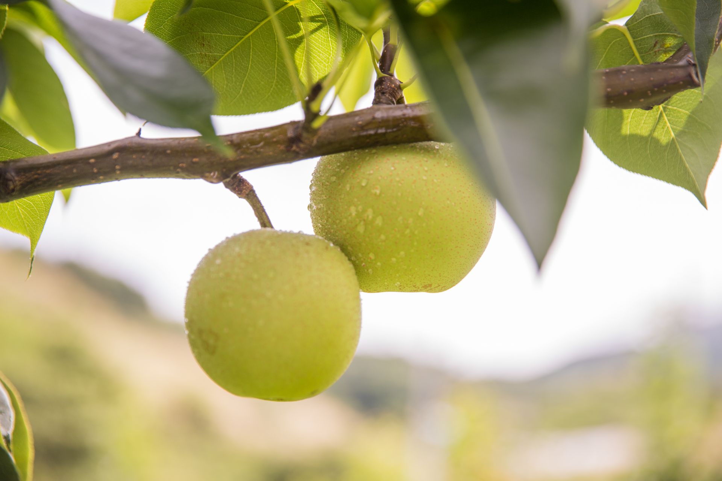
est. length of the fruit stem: 1 in
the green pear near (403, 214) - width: 3 in
